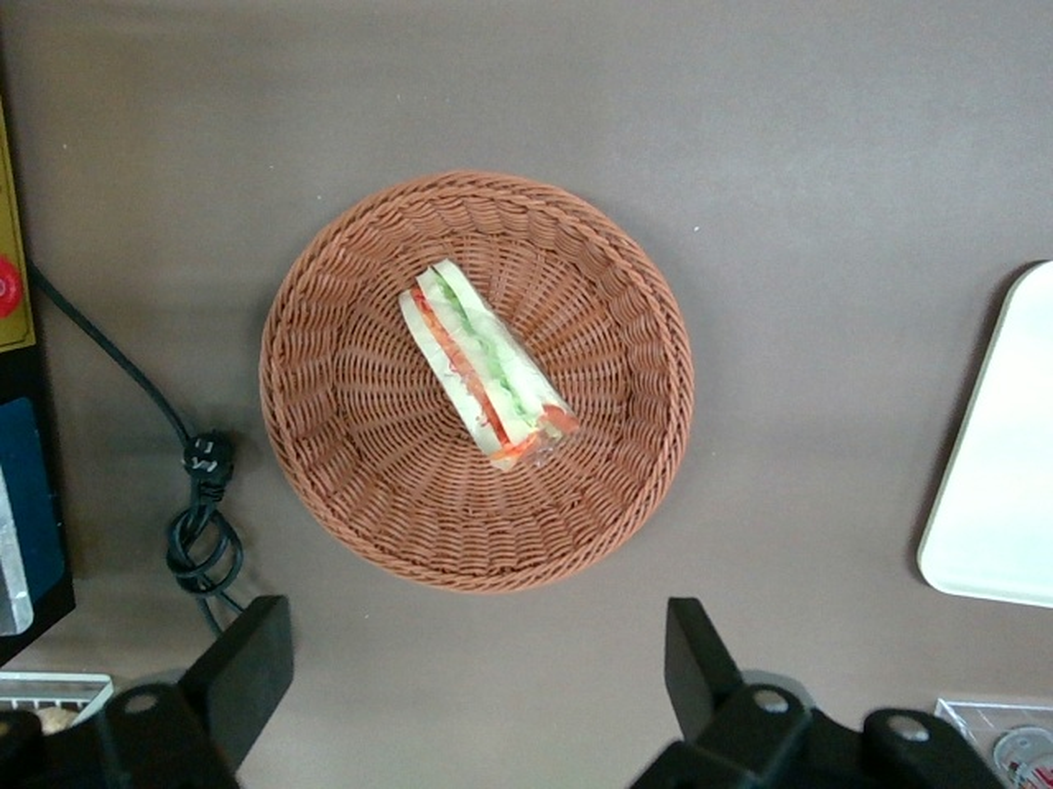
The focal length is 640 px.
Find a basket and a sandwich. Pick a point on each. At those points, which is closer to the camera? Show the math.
Basket: at (331, 446), depth ≈ 47.6 cm
Sandwich: at (481, 367), depth ≈ 37.8 cm
Compare the depths: 37.8 < 47.6
Closer: sandwich
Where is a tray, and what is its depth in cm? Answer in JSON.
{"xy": [996, 477], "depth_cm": 48.9}
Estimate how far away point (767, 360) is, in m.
0.473
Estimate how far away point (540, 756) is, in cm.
58.1
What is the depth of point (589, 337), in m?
0.459
